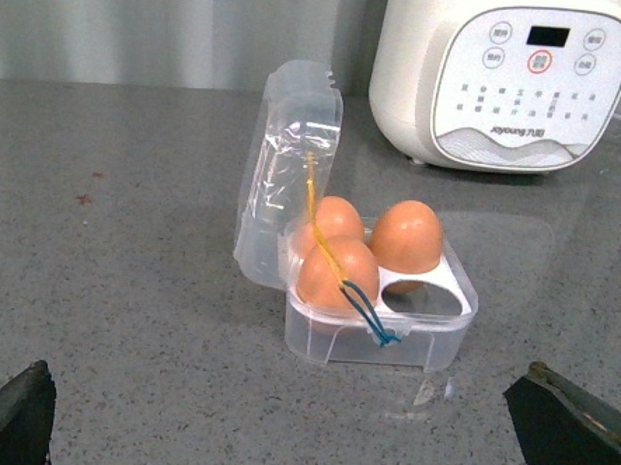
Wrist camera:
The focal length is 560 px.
Query: Which way is the white kitchen appliance from the gripper, left or right?
Result: Right
Query: By how much should the gripper move forward to bring its tips level with the white kitchen appliance?
Result: 386 millimetres
Query: In this wrist-cam shot, should you move up or down to point straight at the white kitchen appliance?
Result: Up
